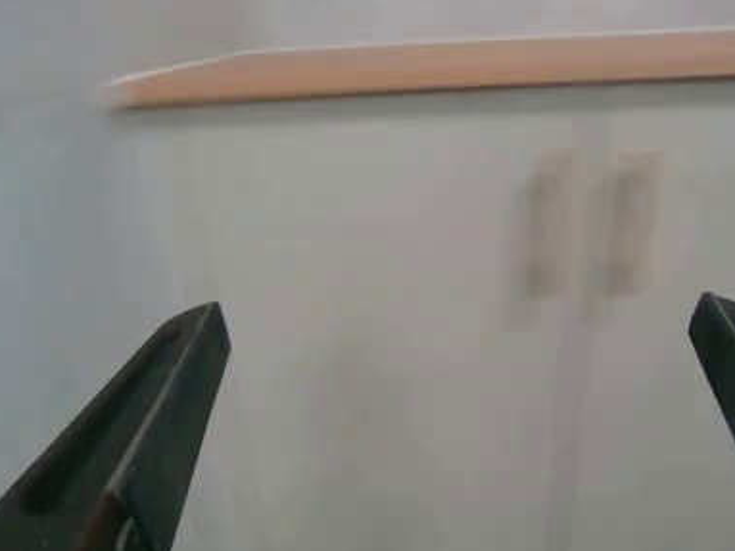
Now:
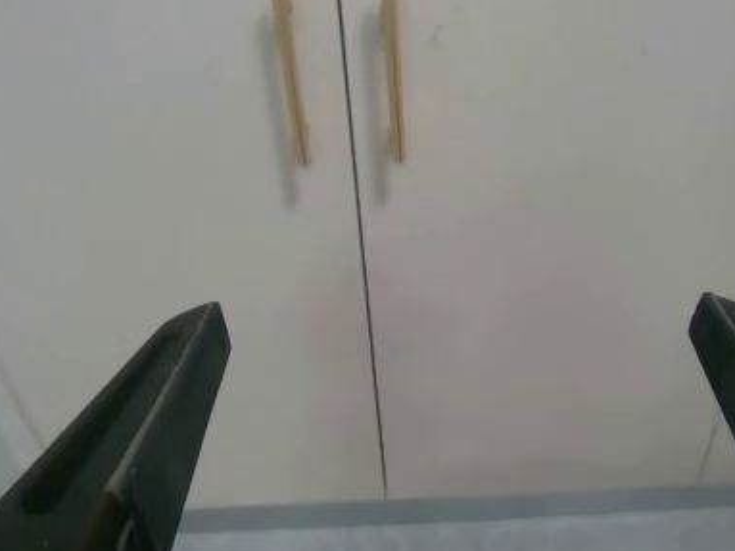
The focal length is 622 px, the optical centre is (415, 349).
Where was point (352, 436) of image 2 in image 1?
[530, 522]
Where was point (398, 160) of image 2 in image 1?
[616, 293]
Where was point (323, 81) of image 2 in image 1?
[564, 232]
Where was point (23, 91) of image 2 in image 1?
[326, 238]
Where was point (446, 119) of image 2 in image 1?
[654, 261]
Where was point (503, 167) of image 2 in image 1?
[694, 297]
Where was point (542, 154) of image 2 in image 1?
[726, 287]
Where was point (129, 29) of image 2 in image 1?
[422, 194]
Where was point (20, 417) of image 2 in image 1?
[244, 505]
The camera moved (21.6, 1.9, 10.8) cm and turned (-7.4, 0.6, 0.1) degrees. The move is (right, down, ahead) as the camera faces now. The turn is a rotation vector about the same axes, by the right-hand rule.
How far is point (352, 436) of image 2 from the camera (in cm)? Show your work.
Match in image 1: (530, 522)
Lens distortion: small
With the camera's turn undone = (530, 522) rotated by (7.4, -0.6, -0.1) degrees = (521, 438)
Shift in x = 521 - 352 = 169 px
Pixels from centre = 521 - 415 = 106 px
Depth = (focal length × move right - pixels from centre × move ahead) / shift = (622 × 21.6 - 106 × 10.8) / 169 = (13435.2 - 1144.8) / 169 = 12290.4 / 169 = 72.7 cm
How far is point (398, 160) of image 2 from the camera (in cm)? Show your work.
Match in image 1: (616, 293)
Lens distortion: small
With the camera's turn undone = (616, 293) rotated by (7.4, -0.6, -0.1) degrees = (613, 211)
Shift in x = 613 - 398 = 215 px
Pixels from centre = 613 - 415 = 198 px
Depth = (focal length × move right - pixels from centre × move ahead) / shift = (622 × 21.6 - 198 × 10.8) / 215 = (13435.2 - 2138.4) / 215 = 11296.8 / 215 = 52.5 cm
